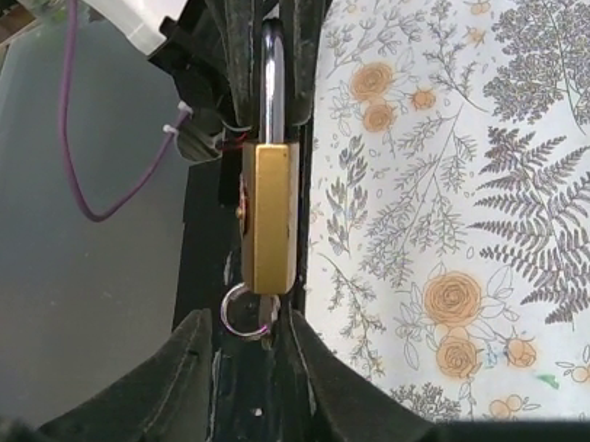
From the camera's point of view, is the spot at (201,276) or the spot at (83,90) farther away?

The spot at (83,90) is farther.

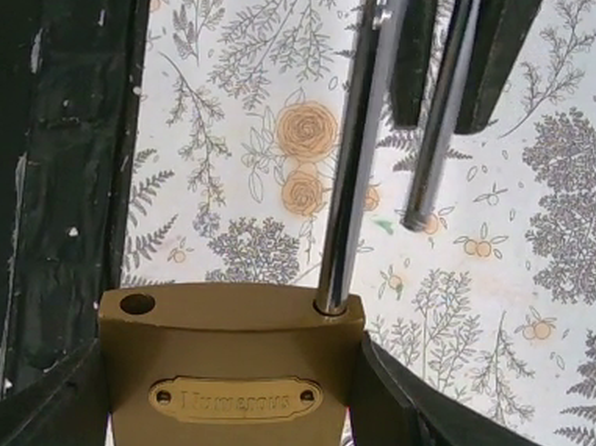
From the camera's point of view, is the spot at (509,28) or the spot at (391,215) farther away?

The spot at (391,215) is farther.

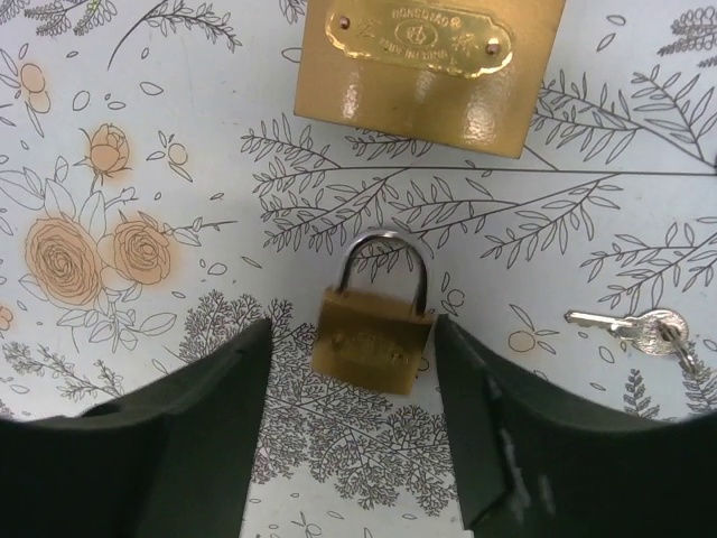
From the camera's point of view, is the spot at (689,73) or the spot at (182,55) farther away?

The spot at (182,55) is farther.

